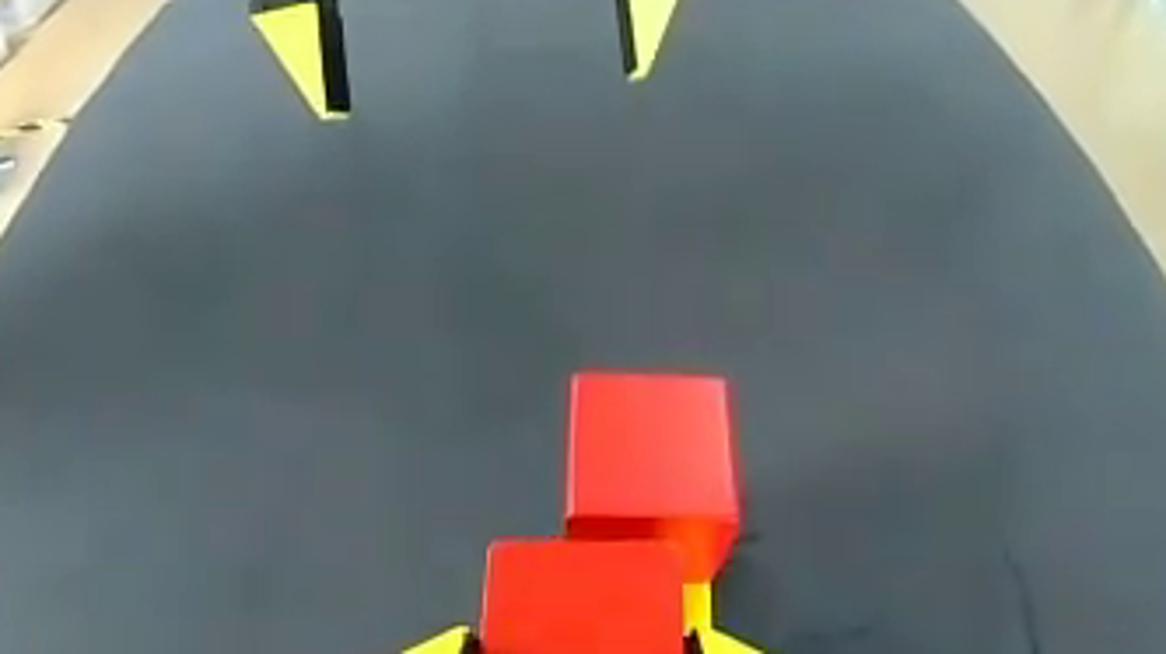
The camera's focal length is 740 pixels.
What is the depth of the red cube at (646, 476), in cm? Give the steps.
True size ~ 2.9 cm
Edges: (570, 473), (738, 480)
Apparent size = sqrt((738 - 570)**2 + (480 - 473)**2) = 168 px
Distance from the camera = focal length * true size / apparent size = 740 * 2.9 / 168 = 12.8 cm
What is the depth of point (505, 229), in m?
0.328
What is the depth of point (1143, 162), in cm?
180.6
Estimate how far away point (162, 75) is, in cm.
41.1
